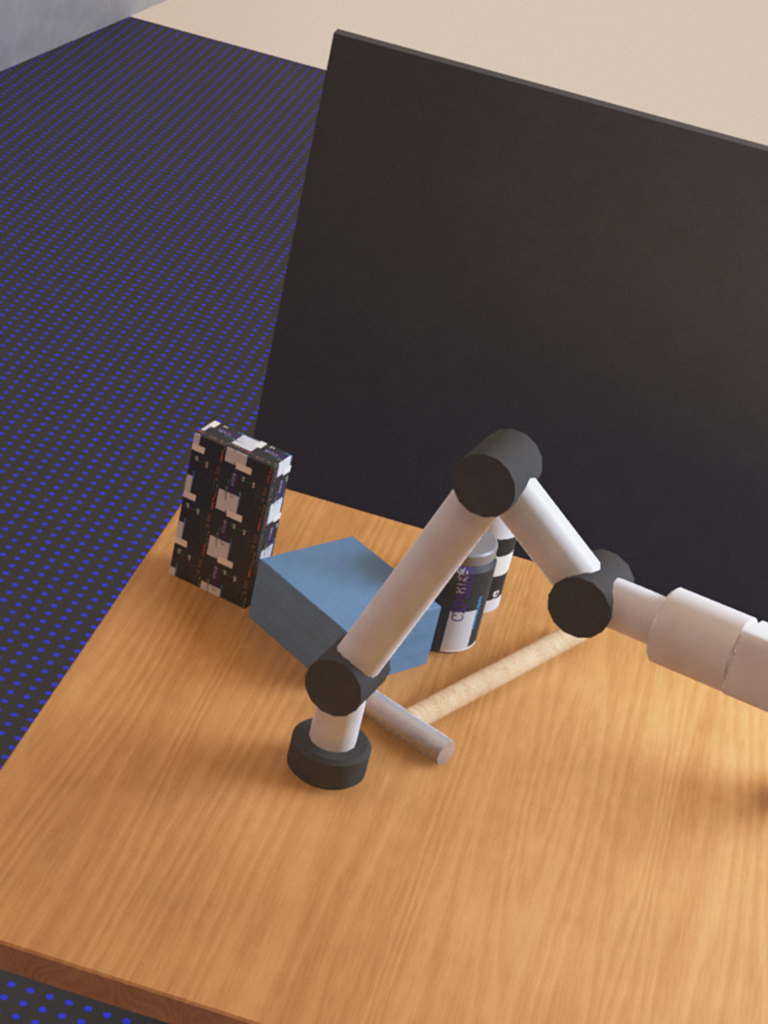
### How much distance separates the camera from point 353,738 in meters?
The camera is 2.03 m from point 353,738.

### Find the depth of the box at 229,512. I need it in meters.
I'd say 2.24 m.

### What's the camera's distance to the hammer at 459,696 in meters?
Roughly 2.18 m from the viewpoint.

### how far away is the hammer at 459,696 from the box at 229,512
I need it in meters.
Estimated: 0.30 m.

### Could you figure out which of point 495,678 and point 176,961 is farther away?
It's point 495,678.

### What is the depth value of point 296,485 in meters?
Somewhere near 2.86 m.

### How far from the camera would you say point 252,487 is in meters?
Roughly 2.21 m from the viewpoint.

